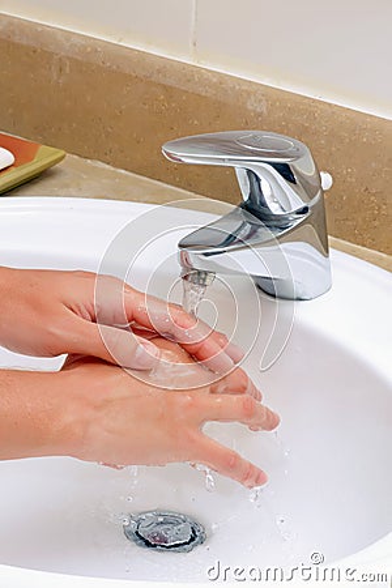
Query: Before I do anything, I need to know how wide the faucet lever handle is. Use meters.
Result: 0.05 m
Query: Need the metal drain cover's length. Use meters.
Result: 0.06 m
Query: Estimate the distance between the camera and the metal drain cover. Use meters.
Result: 1.34 m
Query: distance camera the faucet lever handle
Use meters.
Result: 1.29 m
